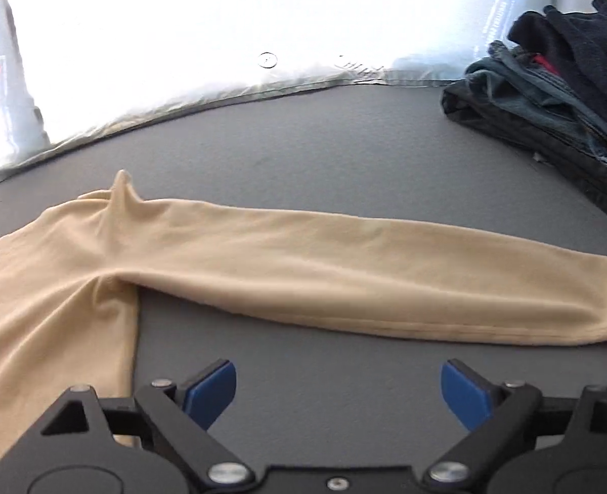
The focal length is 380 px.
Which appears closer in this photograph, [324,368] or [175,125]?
[324,368]

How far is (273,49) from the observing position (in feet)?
1.684

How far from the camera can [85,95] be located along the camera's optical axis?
45.9 cm

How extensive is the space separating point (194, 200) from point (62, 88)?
0.332 metres

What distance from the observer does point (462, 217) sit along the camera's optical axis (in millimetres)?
298

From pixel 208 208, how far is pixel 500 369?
0.260 metres

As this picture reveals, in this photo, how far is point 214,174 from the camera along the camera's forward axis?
379mm

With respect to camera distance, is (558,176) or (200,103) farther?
(200,103)

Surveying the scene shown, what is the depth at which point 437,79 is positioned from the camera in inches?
21.06

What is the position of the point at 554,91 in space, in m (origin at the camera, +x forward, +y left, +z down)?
(0.308, -0.257, -0.170)

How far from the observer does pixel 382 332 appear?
0.726ft

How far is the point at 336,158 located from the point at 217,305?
207mm

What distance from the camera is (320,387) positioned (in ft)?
0.663

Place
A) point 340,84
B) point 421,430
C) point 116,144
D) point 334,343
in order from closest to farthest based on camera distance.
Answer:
point 421,430
point 334,343
point 116,144
point 340,84

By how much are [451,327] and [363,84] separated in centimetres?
44.1

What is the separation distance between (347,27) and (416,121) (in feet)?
0.669

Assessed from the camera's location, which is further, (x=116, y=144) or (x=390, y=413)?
(x=116, y=144)

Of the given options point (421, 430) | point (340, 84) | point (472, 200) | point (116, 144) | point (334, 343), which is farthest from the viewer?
point (340, 84)

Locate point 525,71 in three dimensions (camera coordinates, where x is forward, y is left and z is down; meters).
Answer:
(0.333, -0.239, -0.201)

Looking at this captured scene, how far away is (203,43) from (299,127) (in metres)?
0.210

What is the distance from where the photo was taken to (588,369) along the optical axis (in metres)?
0.182

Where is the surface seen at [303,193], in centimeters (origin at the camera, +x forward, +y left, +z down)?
(33.8, 0.1, -4.8)

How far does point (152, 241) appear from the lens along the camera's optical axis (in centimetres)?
29.5
